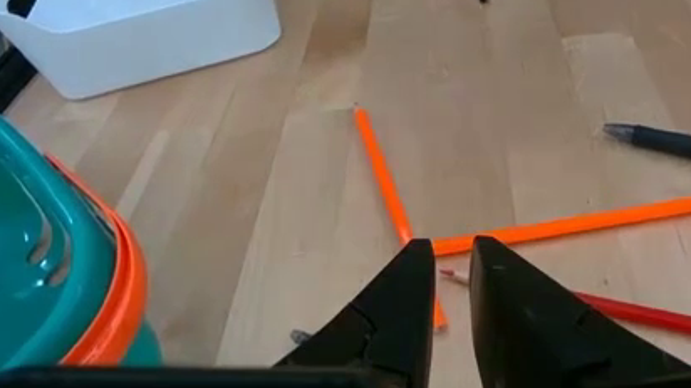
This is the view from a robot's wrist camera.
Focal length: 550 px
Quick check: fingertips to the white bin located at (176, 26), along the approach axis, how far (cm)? about 30.5 centimeters
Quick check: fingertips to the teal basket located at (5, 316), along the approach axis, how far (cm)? about 13.9 centimeters
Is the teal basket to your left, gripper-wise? yes
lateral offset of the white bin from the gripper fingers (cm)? 17.5 centimeters left
